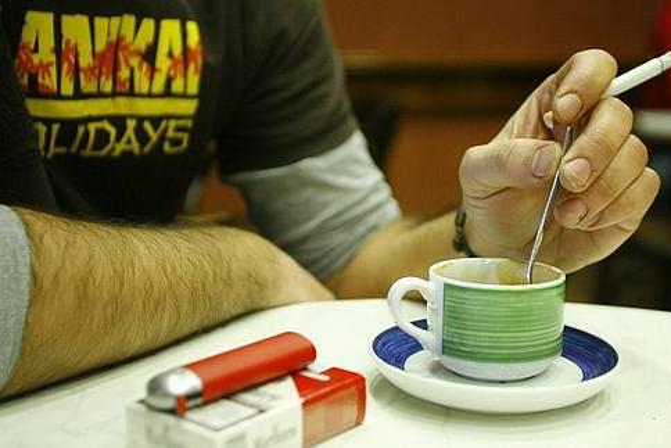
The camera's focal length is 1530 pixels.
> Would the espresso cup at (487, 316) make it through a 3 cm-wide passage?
No.
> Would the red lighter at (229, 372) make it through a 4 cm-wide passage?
Yes.
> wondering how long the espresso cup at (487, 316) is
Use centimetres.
The length of the espresso cup at (487, 316) is about 8.0 cm.
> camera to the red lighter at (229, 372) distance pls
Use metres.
Along the camera's viewing axis, the red lighter at (229, 372) is 0.640 m out.
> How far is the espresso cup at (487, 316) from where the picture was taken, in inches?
The camera is separated from the espresso cup at (487, 316) by 27.4 in.
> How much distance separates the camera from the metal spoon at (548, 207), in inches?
The depth of the metal spoon at (548, 207) is 31.3 in.
